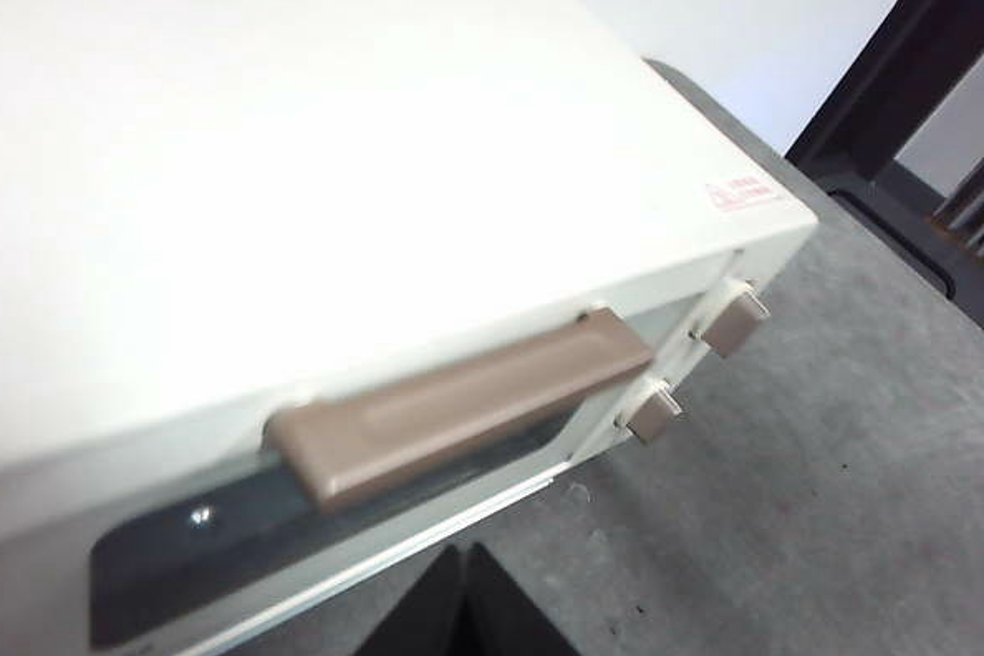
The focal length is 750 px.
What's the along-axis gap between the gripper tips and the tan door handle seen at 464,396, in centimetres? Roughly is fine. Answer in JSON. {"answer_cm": 10}
